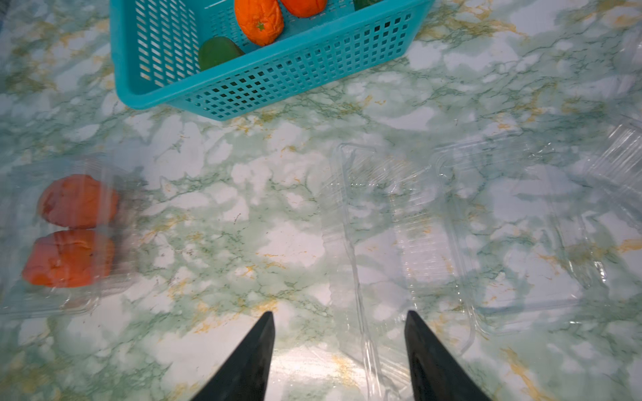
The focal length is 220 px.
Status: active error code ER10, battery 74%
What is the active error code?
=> ER10
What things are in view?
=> teal basket, clear plastic containers, orange and green produce-like items, black gripper fingers
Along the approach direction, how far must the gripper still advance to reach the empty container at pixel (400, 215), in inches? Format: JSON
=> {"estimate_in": 6.5}
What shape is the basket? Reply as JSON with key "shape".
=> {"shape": "rectangular"}
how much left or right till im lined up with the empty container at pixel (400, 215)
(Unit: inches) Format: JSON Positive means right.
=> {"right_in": 3.0}
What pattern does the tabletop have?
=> green and white marbling
